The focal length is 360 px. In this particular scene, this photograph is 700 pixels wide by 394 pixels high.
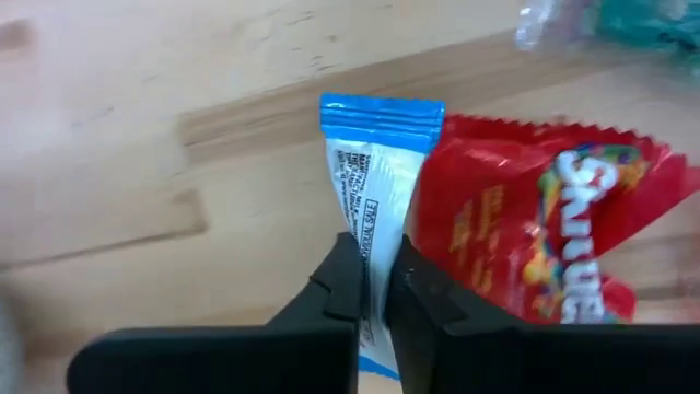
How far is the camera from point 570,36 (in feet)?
0.329

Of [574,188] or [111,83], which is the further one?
[111,83]

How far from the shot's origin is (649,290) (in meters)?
0.111

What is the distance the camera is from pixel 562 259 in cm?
9.6

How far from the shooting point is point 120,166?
132 mm

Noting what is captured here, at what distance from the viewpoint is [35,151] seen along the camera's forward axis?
0.136 m

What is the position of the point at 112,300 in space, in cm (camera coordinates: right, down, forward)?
(-9.8, 4.4, 14.7)

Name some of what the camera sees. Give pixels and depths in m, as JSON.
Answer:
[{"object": "red packet", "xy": [547, 234], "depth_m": 0.097}, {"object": "blue-and-white wrapped bar", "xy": [374, 181], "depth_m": 0.089}]

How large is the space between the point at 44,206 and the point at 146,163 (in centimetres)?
5.1

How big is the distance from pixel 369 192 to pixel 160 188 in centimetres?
8.6

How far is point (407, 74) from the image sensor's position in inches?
4.32

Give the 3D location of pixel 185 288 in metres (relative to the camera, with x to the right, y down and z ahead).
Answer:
(-0.064, 0.037, 0.140)

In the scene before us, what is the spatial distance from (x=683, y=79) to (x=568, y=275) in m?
0.063

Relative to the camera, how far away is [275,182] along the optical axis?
0.124 meters

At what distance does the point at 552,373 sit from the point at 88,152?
0.157 m

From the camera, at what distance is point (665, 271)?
10.9cm

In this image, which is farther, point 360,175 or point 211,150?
point 211,150

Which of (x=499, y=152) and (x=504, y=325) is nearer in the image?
(x=504, y=325)
